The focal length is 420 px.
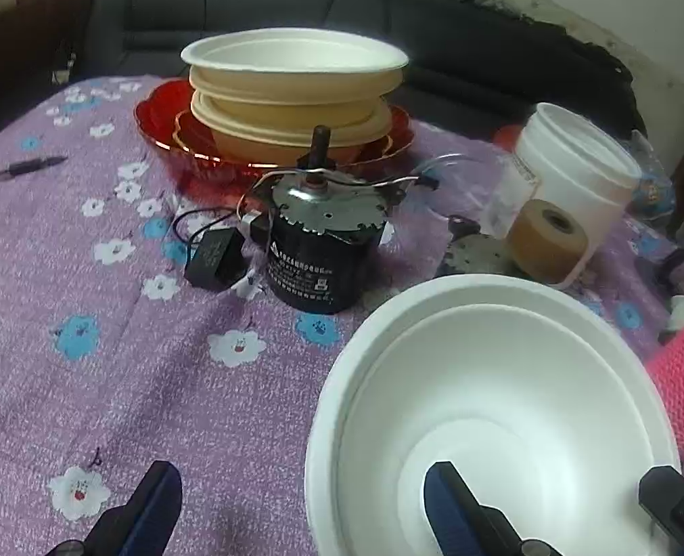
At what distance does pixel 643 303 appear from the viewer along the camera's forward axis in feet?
0.939

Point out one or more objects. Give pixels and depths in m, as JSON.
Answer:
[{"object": "white tub", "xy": [570, 175], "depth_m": 0.209}, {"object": "purple-clothed table", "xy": [36, 331], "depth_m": 0.170}, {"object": "white bowl", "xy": [497, 426], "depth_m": 0.165}]

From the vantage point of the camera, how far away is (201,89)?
231 millimetres

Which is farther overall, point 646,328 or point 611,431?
point 646,328

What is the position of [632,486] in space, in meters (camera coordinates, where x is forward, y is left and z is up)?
(0.121, -0.120, -0.074)

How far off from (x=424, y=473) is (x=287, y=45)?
1.013 ft

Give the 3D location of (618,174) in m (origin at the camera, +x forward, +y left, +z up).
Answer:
(0.198, -0.159, 0.067)

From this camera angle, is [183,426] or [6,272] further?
[6,272]

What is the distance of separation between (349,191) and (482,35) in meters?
1.113

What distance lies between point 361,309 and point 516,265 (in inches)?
3.27

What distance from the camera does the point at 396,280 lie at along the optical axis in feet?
0.779

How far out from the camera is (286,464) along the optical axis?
0.152 meters

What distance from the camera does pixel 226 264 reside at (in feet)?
0.678

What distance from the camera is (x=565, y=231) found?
0.510 feet

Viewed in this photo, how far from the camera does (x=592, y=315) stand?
5.96 inches

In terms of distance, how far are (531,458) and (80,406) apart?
20.1 cm

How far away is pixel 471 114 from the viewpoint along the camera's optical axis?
1.102 meters

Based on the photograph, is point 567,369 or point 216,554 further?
point 567,369
